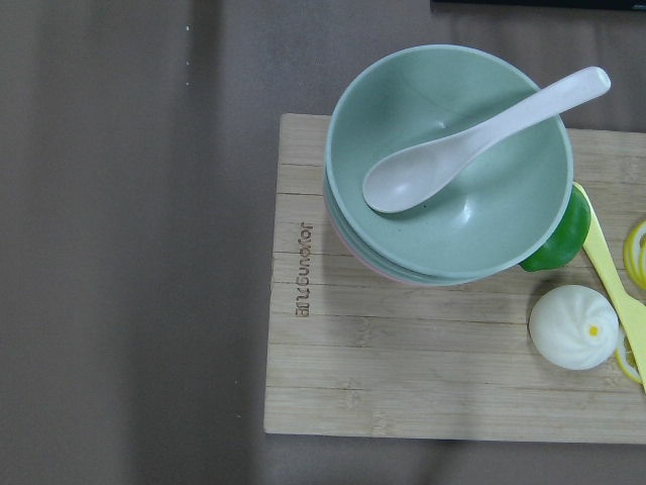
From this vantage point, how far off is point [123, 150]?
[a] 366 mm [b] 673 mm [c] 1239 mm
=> a
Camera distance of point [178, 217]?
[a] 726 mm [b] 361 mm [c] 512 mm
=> b
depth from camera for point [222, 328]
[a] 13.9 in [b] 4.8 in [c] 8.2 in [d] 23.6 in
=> a
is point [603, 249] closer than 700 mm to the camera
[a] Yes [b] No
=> a
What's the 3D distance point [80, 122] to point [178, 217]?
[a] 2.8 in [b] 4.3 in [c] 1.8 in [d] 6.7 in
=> b
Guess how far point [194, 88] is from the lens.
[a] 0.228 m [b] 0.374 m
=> b
